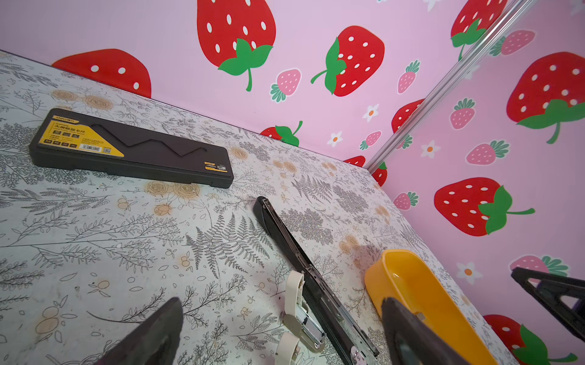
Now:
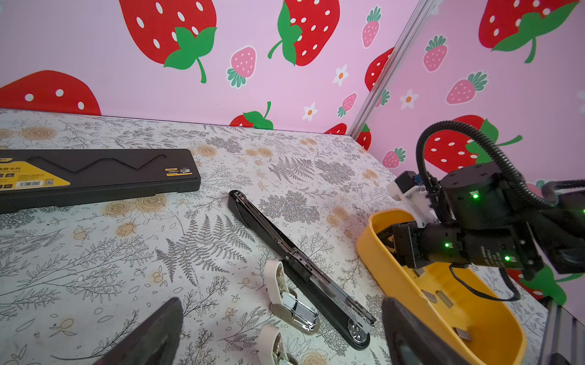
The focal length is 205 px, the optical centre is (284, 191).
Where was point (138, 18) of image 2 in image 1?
[208, 24]
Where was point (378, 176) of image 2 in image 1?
[389, 214]
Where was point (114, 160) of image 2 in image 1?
[162, 143]
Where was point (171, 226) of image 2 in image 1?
[201, 216]
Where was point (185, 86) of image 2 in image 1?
[231, 91]
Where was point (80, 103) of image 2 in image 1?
[136, 84]
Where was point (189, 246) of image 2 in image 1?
[215, 239]
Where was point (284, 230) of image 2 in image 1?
[301, 245]
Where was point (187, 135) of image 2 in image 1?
[223, 135]
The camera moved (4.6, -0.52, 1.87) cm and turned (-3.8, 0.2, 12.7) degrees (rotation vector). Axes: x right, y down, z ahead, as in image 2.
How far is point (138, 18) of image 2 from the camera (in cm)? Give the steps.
Same point in image 1: (208, 24)
Lens distortion: small, but non-square pixels can throw off triangulation
Depth: about 38.3 cm
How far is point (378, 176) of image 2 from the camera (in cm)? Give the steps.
Same point in image 1: (389, 214)
Lens distortion: small
With the camera's turn undone = (389, 214) rotated by (3.8, -0.2, -12.7) degrees = (389, 177)
Parallax in x = 389 - 378 = 11 px
Pixels from centre = 389 - 284 = 105 px
Depth = (focal length * move right - pixels from centre * move ahead) / parallax = (205 * 4.6 - 105 * 1.87) / 11 = (943 - 196.35) / 11 = 746.65 / 11 = 67.9 cm
